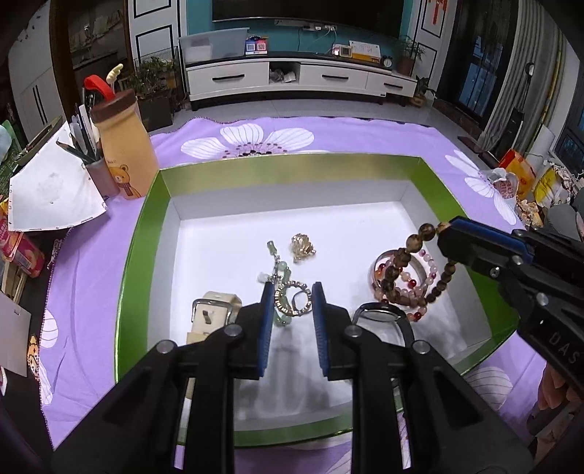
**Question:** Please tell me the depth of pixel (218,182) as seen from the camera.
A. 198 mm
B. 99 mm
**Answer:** A

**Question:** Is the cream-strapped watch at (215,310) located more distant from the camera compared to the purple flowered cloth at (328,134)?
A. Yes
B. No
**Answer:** B

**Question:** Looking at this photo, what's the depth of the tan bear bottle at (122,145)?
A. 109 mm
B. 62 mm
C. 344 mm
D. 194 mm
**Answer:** D

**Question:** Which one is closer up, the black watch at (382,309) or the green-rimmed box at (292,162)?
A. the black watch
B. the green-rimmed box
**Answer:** A

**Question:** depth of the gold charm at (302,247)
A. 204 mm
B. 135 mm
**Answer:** A

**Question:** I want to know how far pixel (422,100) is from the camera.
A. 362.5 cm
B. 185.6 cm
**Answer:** B

